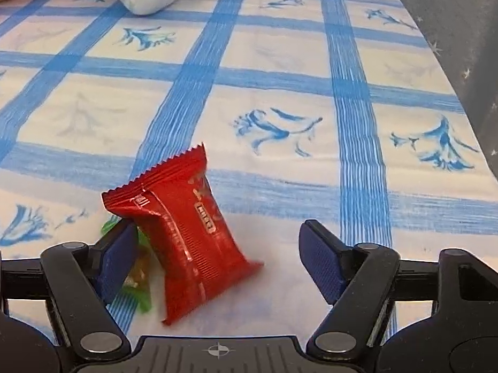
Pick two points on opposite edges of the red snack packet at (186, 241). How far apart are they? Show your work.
Actual span ≈ 5.3 cm
Endpoints: (150, 168), (215, 297)
Span in pixels = √((215 - 150)² + (297 - 168)²) = 144 px
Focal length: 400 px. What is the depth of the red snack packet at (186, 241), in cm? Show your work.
Depth = focal length × actual span / span in pixels = 400 × 5.3 / 144 = 14.7 cm
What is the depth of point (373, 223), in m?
0.193
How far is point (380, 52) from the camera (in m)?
0.334
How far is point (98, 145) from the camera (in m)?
0.239
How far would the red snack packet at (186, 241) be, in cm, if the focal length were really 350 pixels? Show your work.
Depth = focal length × actual span / span in pixels = 350 × 5.3 / 144 = 12.9 cm
